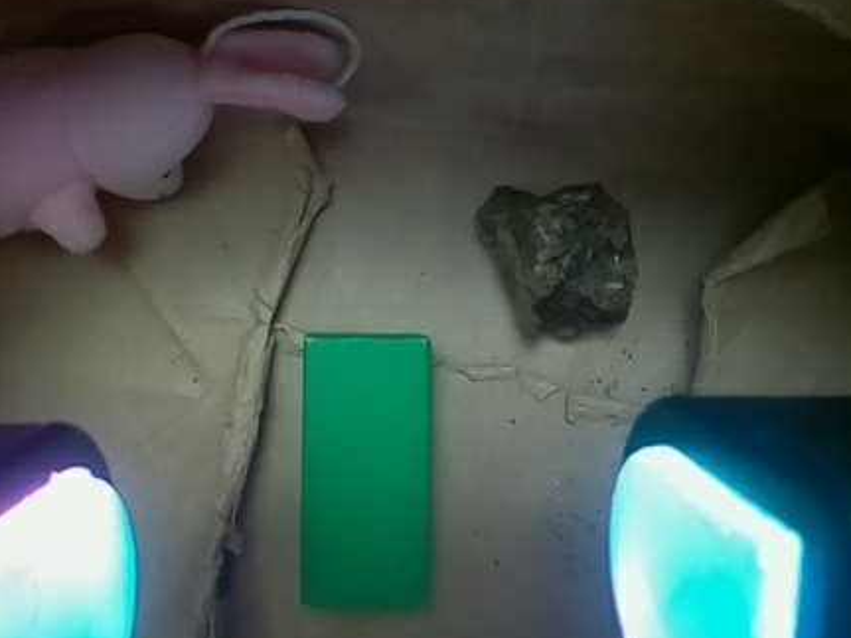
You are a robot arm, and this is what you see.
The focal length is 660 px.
1. How wide is the green block from the gripper's point of view?
3.1 centimeters
2. length the green block please
6.5 centimeters
3. Depth reading at the pink plush rabbit?
14.3 centimeters
4. Any idea how far the green block near (368, 469) is from the pink plush rabbit near (107, 137)?
9.8 centimeters
